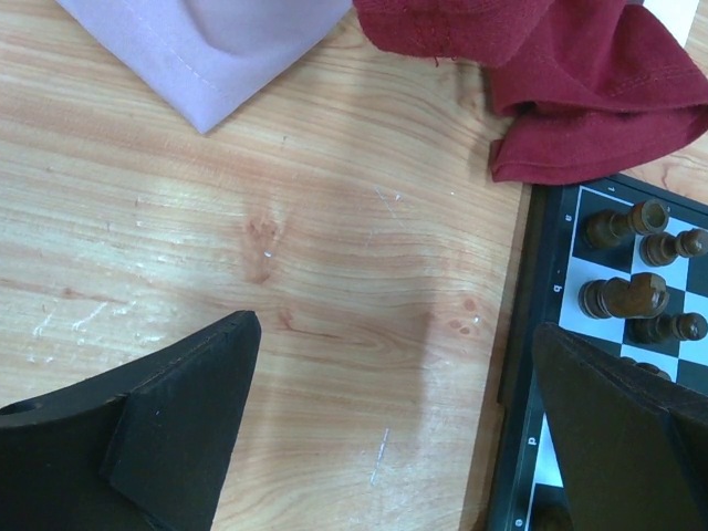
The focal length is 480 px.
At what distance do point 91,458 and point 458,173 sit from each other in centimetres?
17.6

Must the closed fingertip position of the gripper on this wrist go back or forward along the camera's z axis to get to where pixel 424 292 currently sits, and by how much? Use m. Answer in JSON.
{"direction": "forward", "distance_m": 0.052}

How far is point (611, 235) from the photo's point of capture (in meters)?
0.19

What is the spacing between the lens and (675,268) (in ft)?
0.68

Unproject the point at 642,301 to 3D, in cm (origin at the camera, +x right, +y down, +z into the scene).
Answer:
(10.5, 1.3, 16.5)

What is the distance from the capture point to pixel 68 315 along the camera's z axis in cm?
17.6

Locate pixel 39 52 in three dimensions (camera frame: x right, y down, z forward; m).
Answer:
(-0.114, -0.078, 0.184)

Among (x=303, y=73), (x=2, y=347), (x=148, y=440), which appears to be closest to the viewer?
(x=148, y=440)

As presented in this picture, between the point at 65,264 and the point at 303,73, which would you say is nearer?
the point at 65,264

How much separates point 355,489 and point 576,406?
110mm

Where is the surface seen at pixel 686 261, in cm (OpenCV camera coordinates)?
(15.6, -0.2, 20.9)

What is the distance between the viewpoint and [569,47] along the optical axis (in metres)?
0.20

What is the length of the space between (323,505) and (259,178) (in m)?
0.13

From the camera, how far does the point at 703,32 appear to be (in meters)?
0.25

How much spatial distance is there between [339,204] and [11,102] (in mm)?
122

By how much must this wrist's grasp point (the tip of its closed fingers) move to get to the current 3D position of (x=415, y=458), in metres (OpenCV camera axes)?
(0.012, 0.059, 0.044)

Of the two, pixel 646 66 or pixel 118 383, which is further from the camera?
pixel 646 66

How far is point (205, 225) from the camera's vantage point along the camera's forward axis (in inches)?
7.40

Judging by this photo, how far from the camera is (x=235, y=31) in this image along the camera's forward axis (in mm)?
180

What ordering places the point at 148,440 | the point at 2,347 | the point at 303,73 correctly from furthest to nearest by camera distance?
the point at 303,73 > the point at 2,347 > the point at 148,440

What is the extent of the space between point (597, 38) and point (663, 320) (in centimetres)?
12.5

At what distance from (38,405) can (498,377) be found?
170mm

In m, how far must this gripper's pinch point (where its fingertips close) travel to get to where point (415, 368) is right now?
0.06

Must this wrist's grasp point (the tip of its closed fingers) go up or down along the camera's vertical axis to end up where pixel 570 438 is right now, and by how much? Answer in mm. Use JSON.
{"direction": "down", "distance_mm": 22}

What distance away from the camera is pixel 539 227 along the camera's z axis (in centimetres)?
20.4

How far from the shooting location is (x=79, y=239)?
0.588ft

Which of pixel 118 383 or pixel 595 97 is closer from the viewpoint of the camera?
pixel 118 383
